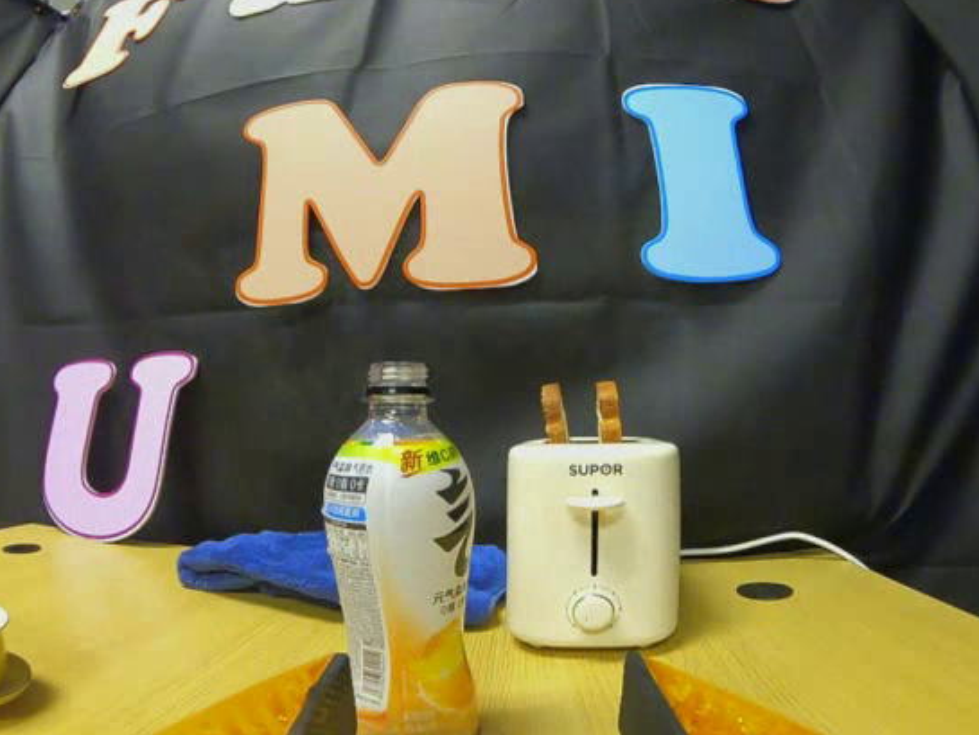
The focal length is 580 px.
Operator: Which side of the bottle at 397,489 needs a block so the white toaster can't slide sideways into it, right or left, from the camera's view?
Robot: Right.
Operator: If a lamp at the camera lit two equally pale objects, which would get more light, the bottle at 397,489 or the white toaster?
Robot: The bottle.
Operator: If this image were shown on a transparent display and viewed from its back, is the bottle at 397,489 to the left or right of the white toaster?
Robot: Right.
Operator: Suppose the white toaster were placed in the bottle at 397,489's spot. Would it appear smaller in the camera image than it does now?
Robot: No.
